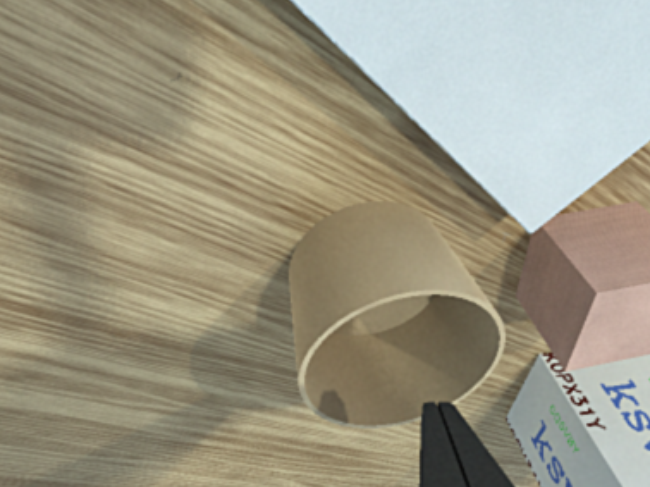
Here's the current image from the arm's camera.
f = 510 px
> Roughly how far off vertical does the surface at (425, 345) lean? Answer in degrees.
4°
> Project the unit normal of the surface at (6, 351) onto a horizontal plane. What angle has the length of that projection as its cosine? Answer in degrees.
90°
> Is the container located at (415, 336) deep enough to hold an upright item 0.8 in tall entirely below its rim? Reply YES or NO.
YES
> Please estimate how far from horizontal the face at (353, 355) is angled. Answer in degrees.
86°
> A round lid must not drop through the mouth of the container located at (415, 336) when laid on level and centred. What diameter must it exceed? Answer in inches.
2.0 in
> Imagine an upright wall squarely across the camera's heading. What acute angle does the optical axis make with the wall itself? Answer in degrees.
39°
